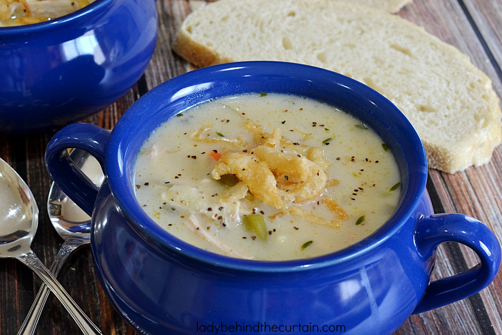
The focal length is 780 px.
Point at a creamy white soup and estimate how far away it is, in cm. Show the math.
Location: (266, 177)
Edge pixels: (133, 169), (398, 183)
Size in the image = sqrt((398 - 133)^2 + (183 - 169)^2) = 265 px
Real size ≈ 10.6 cm
Depth = focal length * real size / size in the image = 780 * 10.6 / 265 = 31.2 cm
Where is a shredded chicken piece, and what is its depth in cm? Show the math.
Location: (214, 238)
Edge pixels: (187, 218), (252, 258)
Size in the image = sqrt((252 - 187)^2 + (258 - 218)^2) = 76 px
Real size ≈ 2.8 cm
Depth = focal length * real size / size in the image = 780 * 2.8 / 76 = 28.7 cm
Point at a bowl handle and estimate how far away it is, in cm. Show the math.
Location: (69, 168)
Edge pixels: (75, 202), (77, 123)
Size in the image = sqrt((77 - 75)^2 + (202 - 123)^2) = 79 px
Real size ≈ 3.3 cm
Depth = focal length * real size / size in the image = 780 * 3.3 / 79 = 32.6 cm
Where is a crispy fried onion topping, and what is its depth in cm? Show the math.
Location: (276, 168)
Edge pixels: (221, 157), (326, 179)
Size in the image = sqrt((326 - 221)^2 + (179 - 157)^2) = 107 px
Real size ≈ 4.2 cm
Depth = focal length * real size / size in the image = 780 * 4.2 / 107 = 30.6 cm
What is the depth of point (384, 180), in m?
0.316
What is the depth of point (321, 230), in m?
0.294
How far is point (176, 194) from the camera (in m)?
0.306
